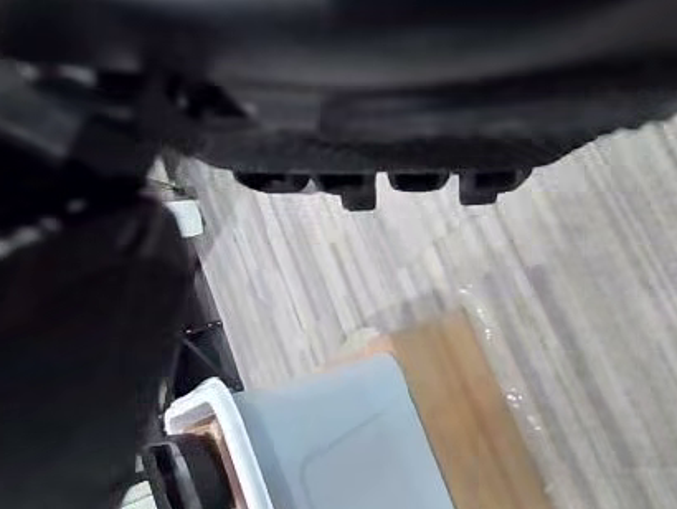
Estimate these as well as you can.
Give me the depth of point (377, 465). It's roughly 80.1 cm from the lens.
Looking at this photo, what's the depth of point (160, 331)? Roughly 6.2 cm from the viewpoint.
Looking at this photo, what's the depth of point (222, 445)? 70.9 cm, roughly.
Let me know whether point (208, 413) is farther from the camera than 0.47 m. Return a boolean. true
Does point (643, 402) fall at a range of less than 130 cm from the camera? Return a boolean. true
